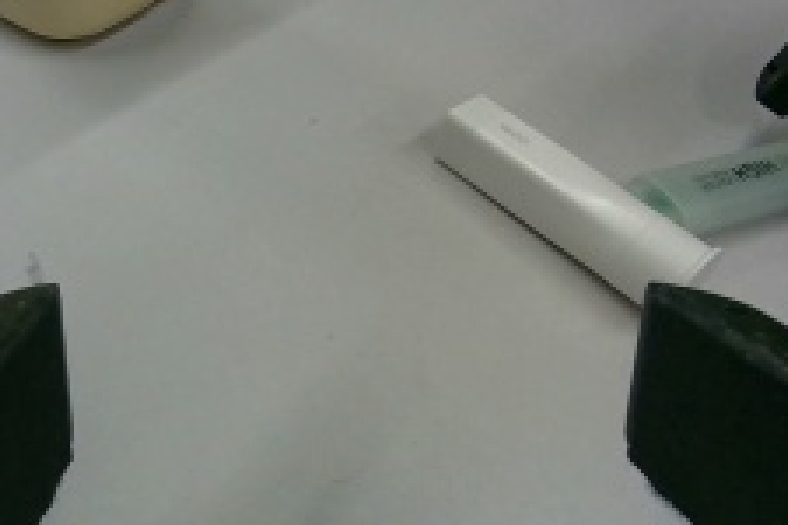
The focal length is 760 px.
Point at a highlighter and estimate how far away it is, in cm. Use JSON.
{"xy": [719, 194], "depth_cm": 24.0}
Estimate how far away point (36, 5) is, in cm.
25.5
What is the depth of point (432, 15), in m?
0.319
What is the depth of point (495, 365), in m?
0.204
